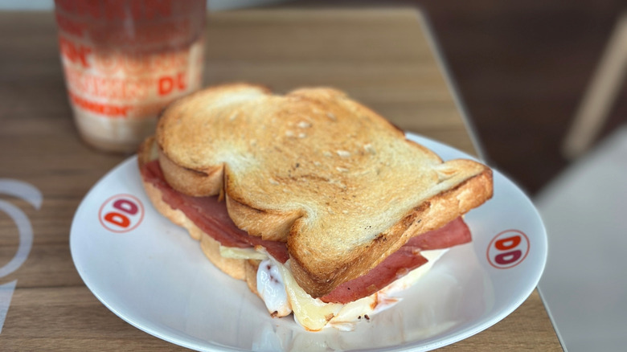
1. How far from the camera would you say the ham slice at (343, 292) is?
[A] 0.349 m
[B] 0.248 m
A
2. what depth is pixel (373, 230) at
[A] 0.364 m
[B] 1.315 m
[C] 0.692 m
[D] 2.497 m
A
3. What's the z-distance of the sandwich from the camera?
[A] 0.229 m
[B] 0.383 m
B
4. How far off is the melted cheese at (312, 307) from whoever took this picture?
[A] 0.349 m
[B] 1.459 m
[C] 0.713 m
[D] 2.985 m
A
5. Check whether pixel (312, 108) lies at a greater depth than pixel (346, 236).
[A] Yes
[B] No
A
